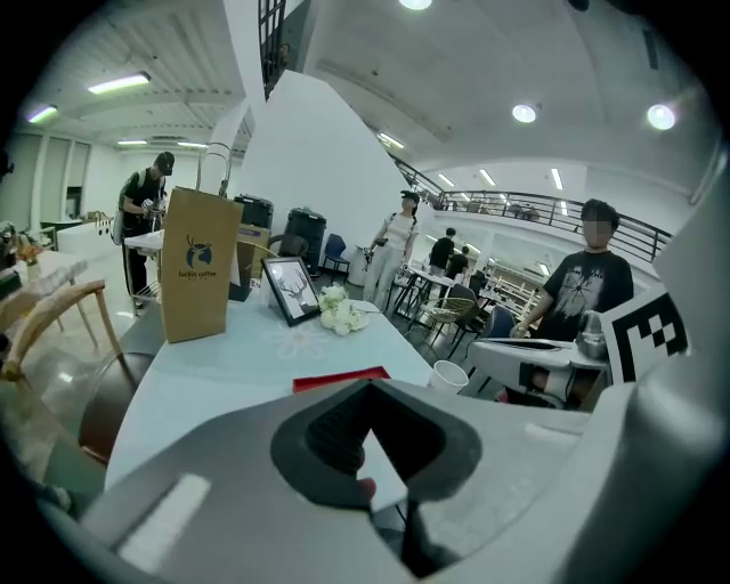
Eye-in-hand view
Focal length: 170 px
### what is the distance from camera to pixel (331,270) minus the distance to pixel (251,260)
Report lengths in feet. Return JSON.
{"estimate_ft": 8.8}

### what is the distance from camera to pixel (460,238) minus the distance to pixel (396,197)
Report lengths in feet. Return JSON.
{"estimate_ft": 4.2}

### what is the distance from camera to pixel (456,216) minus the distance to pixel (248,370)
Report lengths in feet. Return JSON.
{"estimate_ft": 12.9}

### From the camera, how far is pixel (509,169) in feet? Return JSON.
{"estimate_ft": 9.3}

